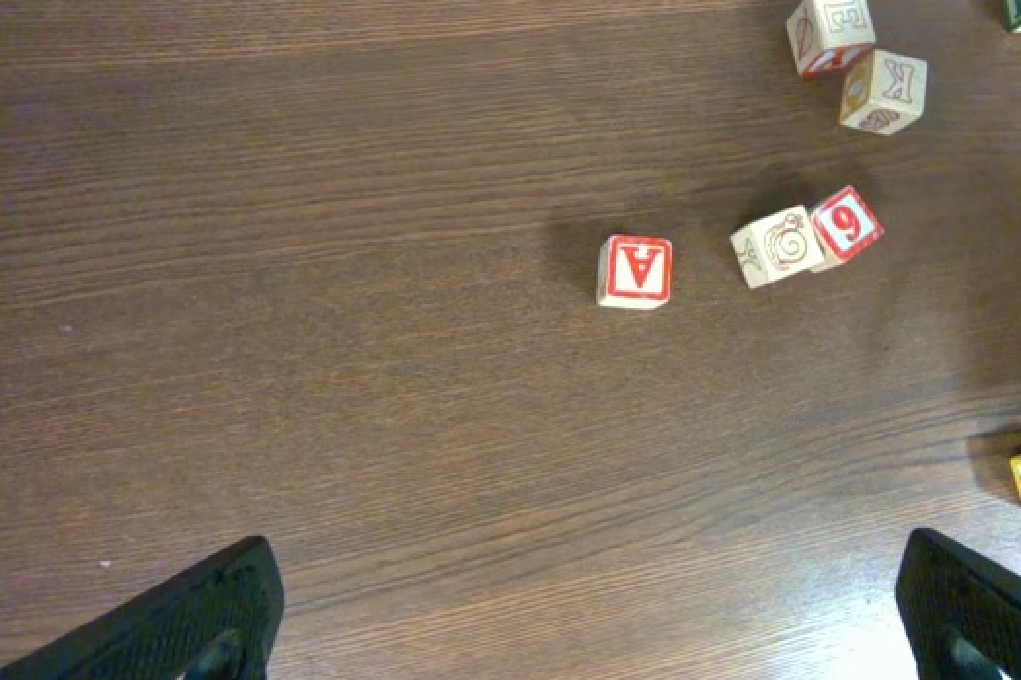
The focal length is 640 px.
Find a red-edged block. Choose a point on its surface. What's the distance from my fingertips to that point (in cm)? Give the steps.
Where the fingertips would meet: pixel (587, 568), depth ~ 9.5 cm
Red-edged block: pixel (638, 256), depth ~ 29.5 cm
Forward = object depth - fingertip depth = 29.5 - 9.5 = 20.0 cm
Right of the fingertips ~ 2.1 cm
Down from the fingertips ~ -7.5 cm
Straight-line distance = sqrt(forward**2 + right**2 + down**2) = sqrt(20.0**2 + 2.1**2 + (-7.5)**2) = 21.5 cm
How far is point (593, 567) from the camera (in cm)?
31.3
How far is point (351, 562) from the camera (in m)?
0.296
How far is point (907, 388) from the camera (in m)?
0.345
